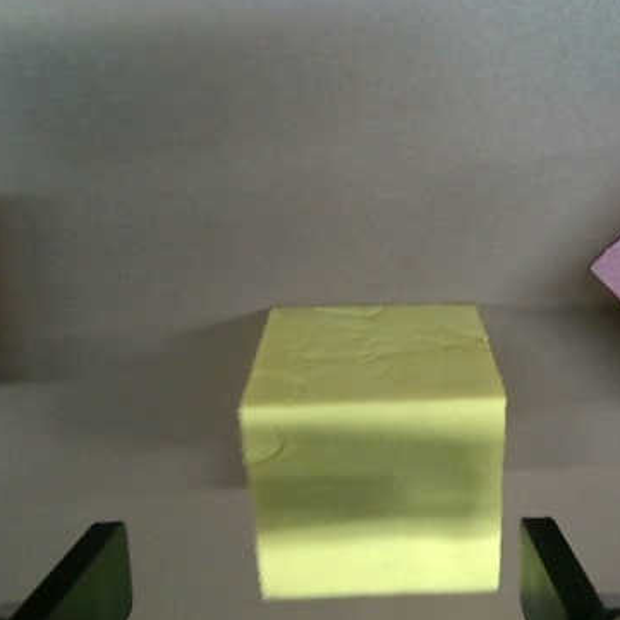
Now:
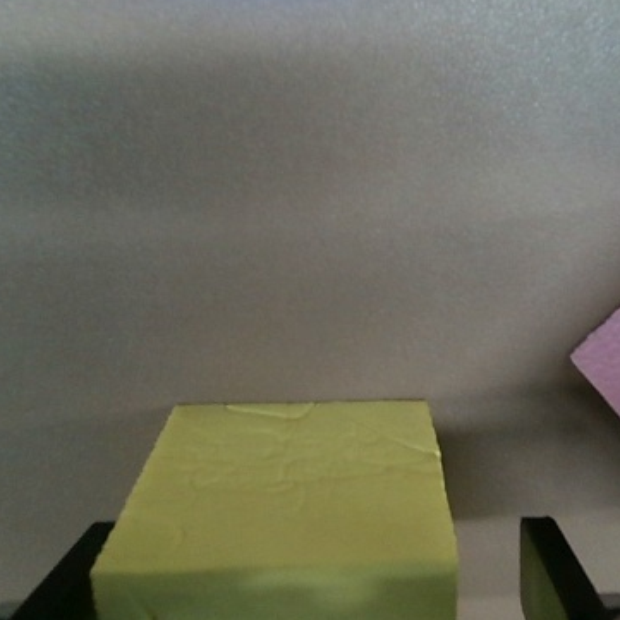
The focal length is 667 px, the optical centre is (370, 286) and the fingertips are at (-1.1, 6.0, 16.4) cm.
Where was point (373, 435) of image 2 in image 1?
[434, 326]
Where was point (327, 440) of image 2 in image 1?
[398, 329]
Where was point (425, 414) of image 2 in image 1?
[473, 313]
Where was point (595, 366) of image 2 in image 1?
[610, 273]
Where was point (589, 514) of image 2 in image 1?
[606, 401]
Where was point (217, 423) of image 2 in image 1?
[309, 319]
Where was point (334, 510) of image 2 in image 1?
[412, 372]
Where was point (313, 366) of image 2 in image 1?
[382, 277]
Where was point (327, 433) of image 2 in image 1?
[397, 325]
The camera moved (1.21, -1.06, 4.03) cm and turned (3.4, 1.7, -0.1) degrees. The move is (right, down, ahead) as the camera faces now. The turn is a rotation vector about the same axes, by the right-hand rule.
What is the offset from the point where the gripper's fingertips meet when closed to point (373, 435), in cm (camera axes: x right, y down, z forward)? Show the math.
In image 1: (434, 326)
Lens distortion: small
With the camera's turn undone = (434, 326) rotated by (-3.4, -1.7, 0.1) degrees = (414, 366)
Shift in y = 366 − 435 = -69 px
Pixels from centre = 366 − 286 = 80 px
Depth = (focal length × move down − pixels from centre × move ahead) / shift = (667 × (-1.06) − 80 × 4.03) / (-69) = (-707.02 − 322.4) / (-69) = -1029.42 / (-69) = 14.9 cm
Right of the camera = (x − centre x) × depth / focal length = (373 − 370) × 14.9 / 667 = 0.1 cm
Down from the camera = (y − centre y) × depth / focal length = (435 − 286) × 14.9 / 667 = 3.3 cm
Offset = (right, down, depth) − fingertips = (0.1, 3.3, 14.9) − (-1.1, 6.0, 16.4) = (1.2, -2.7, -1.5) cm
Would closing now pinch that exact spot? no
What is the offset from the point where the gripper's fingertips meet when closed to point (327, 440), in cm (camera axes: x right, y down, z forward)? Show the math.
In image 1: (398, 329)
Lens distortion: small
With the camera's turn undone = (398, 329) rotated by (-3.4, -1.7, 0.1) degrees = (378, 369)
Shift in y = 369 − 440 = -71 px
Pixels from centre = 369 − 286 = 83 px
Depth = (focal length × move down − pixels from centre × move ahead) / shift = (667 × (-1.06) − 83 × 4.03) / (-71) = (-707.02 − 334.49) / (-71) = -1041.51 / (-71) = 14.7 cm
Right of the camera = (x − centre x) × depth / focal length = (327 − 370) × 14.7 / 667 = -0.9 cm
Down from the camera = (y − centre y) × depth / focal length = (440 − 286) × 14.7 / 667 = 3.4 cm
Offset = (right, down, depth) − fingertips = (-0.9, 3.4, 14.7) − (-1.1, 6.0, 16.4) = (0.2, -2.6, -1.7) cm
Would closing now pinch that exact spot? no
